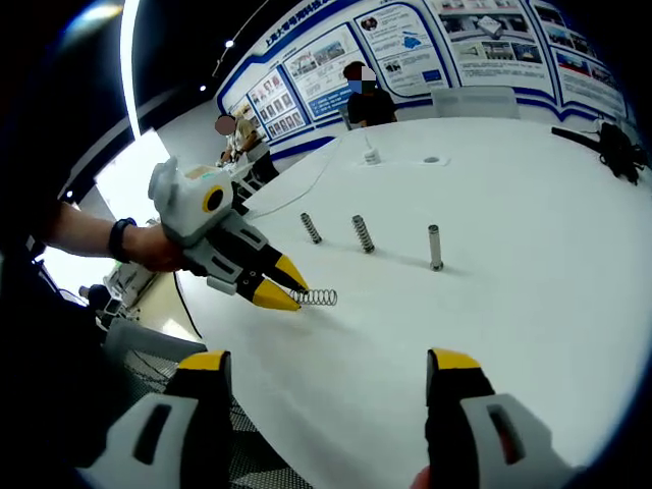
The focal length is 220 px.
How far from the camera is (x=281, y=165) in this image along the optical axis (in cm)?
375.3

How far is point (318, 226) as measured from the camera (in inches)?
16.10

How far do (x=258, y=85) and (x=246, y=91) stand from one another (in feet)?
1.433

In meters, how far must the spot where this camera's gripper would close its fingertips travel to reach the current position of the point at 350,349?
0.085

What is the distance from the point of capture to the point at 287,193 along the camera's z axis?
2.143ft

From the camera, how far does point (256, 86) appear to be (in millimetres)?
2594

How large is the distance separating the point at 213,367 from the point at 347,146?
927mm

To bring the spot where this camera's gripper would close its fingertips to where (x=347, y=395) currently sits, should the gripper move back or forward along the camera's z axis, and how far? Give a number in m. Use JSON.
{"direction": "forward", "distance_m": 0.038}

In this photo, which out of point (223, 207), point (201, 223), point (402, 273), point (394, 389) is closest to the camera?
point (394, 389)

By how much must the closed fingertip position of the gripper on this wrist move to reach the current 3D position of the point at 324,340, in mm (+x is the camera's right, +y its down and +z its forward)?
(-10, 34, 95)

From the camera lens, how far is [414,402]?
5.33 inches

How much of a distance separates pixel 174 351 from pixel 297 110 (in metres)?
3.243

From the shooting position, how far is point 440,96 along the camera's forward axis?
70.2 centimetres

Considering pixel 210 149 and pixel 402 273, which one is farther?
pixel 210 149

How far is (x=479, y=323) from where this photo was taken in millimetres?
159

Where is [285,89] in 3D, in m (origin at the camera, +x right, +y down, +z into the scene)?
(-0.637, -2.355, 2.378)

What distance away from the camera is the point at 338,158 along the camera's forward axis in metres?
0.727

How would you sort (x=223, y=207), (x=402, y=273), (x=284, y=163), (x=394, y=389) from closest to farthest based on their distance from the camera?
(x=394, y=389)
(x=223, y=207)
(x=402, y=273)
(x=284, y=163)

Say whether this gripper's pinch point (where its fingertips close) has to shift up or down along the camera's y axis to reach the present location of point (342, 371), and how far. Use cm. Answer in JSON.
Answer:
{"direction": "down", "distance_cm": 5.3}

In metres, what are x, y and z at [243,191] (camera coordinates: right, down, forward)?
(-0.930, -0.668, 2.122)

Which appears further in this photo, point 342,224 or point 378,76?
point 378,76

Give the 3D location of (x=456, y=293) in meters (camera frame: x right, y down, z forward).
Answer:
(0.133, 0.043, 0.194)

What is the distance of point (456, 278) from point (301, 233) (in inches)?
11.64

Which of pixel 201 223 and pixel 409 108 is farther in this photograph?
pixel 409 108

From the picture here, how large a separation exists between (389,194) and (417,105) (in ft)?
6.534

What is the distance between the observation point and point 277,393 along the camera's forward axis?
18.7 cm

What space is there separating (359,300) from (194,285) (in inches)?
17.06
